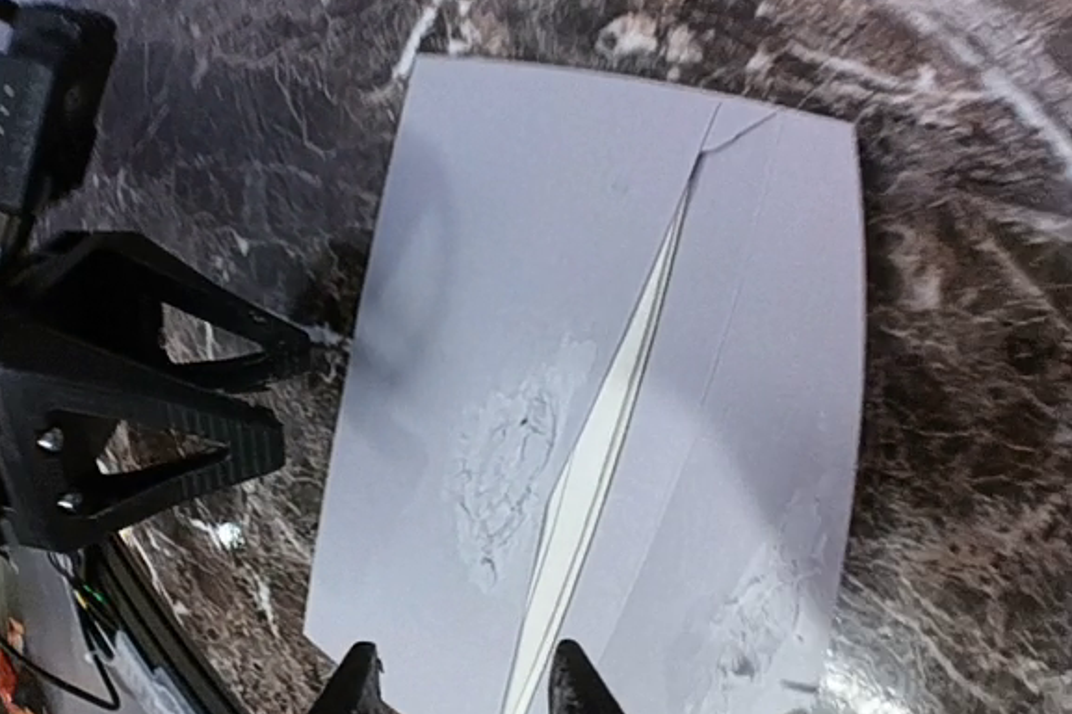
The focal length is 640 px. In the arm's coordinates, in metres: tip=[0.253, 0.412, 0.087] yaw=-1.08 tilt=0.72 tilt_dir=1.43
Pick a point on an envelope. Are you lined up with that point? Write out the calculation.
Envelope: pixel (597, 437)
Spot straight below the gripper: (630, 538)
Gap right in the image ≈ -0.010 m
Gap up in the image ≈ 0.026 m
Image right, in the arm's axes = (cos(yaw), sin(yaw)) = (cos(-1.08), sin(-1.08)) = (0.471, -0.882)
Image up, in the arm's axes = (-sin(yaw), cos(yaw)) = (0.882, 0.471)
Move = gap right · image right + gap up · image up = -0.010 · (0.471, -0.882) + 0.026 · (0.882, 0.471) = (0.018, 0.021) m
New position = tip + move = (0.253, 0.412) + (0.018, 0.021) = (0.271, 0.433) m
Distance to move = √(0.018² + 0.021²) = 0.028 m
Lined up (within 0.02 m)? 0.028 ≥ 0.02, so no
